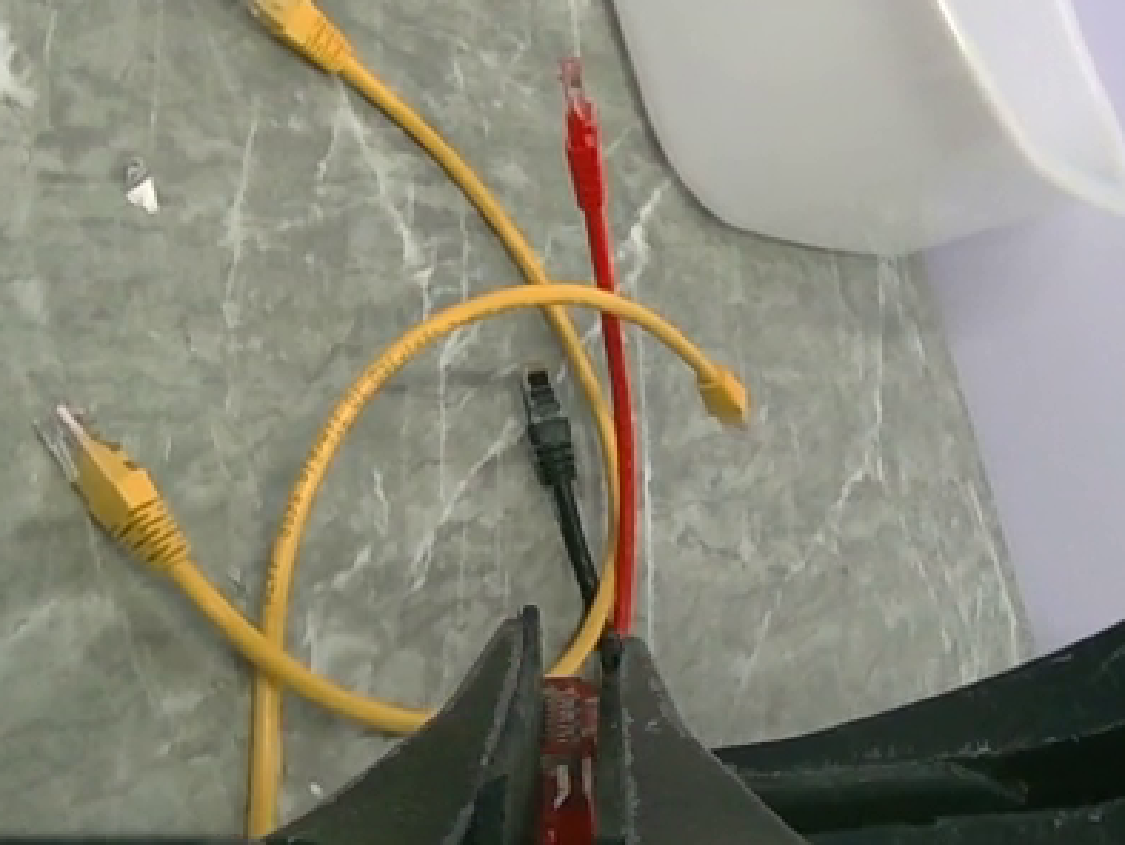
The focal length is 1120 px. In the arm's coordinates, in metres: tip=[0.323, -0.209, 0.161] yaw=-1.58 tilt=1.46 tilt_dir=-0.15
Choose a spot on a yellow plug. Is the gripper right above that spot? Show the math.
Yellow plug: pixel (284, 12)
Where the gripper would land: (52, 816)
Offset right in the picture ≈ -0.003 m
Offset up in the picture ≈ 0.235 m
Picture right, in the arm's axes = (cos(yaw), sin(yaw)) = (cos(-1.58), sin(-1.58)) = (-0.009, -1.000)
Picture up, in the arm's axes = (-sin(yaw), cos(yaw)) = (1.000, -0.009)
Move = offset right × picture right + offset up × picture up = -0.003 × (-0.009, -1.000) + 0.235 × (1.000, -0.009) = (0.235, 0.001) m
Target = tip + move = (0.323, -0.209) + (0.235, 0.001) = (0.558, -0.208) m
Length of the move = √(0.235² + 0.001²) = 0.235 m
Lined up (within 0.02 m)? 0.235 ≥ 0.02, so no
